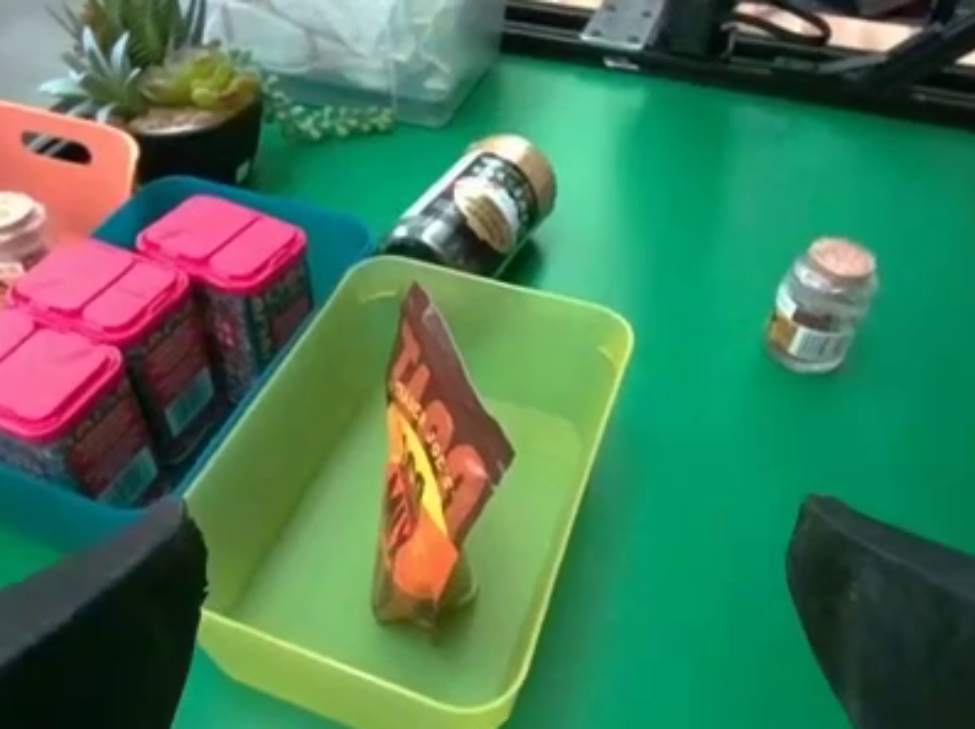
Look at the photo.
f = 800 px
Operator: Does the cork-topped jar lie farther from the camera than the brown packet, or closer to it?
Options: closer | farther
Robot: farther
Operator: If the brown packet stays put, which way does the cork-topped jar go to reach it, right or left?
Options: right | left
Robot: left
Operator: Quick check: is the cork-topped jar narrow enough for fingers that open to 22 millimeters?
Options: Yes | No
Robot: No
Operator: In the image, going from the cork-topped jar to the brown packet, is the direction up or down?
Options: up | down
Robot: down
